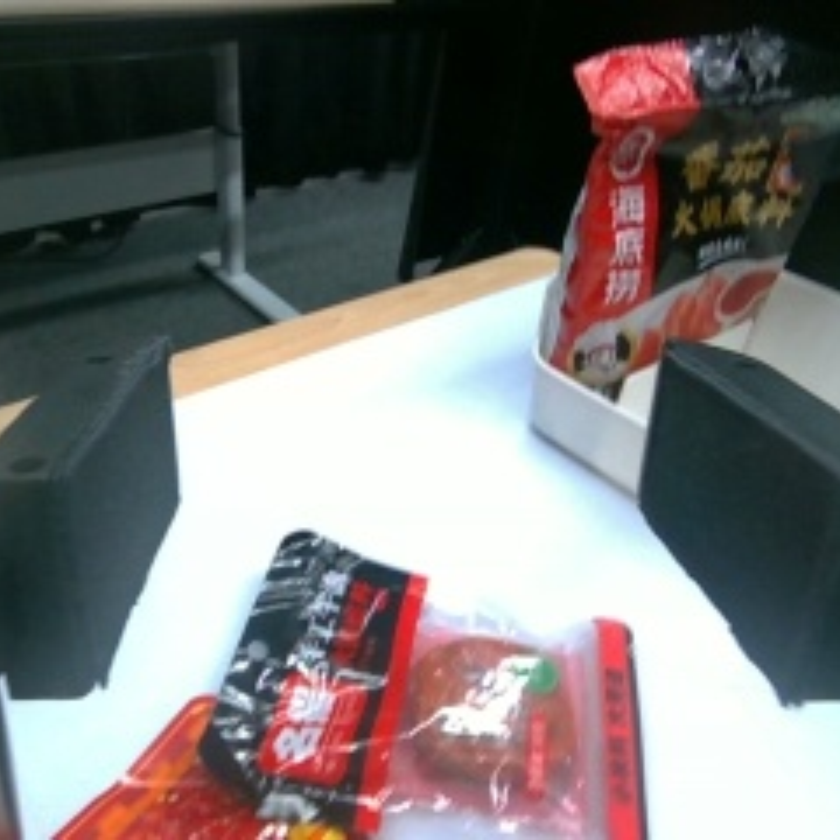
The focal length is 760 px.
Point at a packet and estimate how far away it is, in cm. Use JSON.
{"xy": [295, 743], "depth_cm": 26.8}
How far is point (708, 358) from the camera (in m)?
0.099
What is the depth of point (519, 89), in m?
1.387
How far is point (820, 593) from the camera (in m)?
0.075
